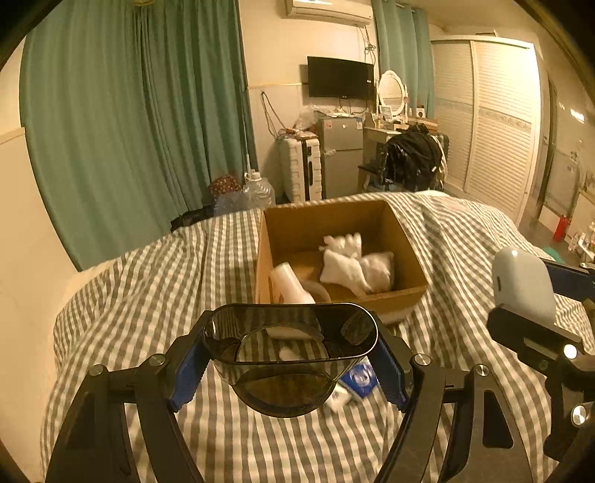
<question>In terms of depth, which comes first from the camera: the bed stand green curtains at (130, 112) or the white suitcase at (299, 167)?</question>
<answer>the bed stand green curtains</answer>
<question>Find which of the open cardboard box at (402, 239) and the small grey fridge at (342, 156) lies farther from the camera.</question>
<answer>the small grey fridge</answer>
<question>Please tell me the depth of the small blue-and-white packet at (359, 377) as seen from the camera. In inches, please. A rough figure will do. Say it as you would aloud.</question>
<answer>ten inches</answer>
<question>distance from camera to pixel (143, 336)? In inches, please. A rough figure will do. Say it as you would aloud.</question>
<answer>nine inches</answer>
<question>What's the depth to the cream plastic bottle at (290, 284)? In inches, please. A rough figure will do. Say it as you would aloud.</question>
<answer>thirteen inches</answer>
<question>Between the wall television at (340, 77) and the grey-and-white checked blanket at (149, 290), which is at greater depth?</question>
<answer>the wall television</answer>
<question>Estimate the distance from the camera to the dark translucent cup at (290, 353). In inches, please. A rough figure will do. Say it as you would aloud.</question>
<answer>twelve inches</answer>
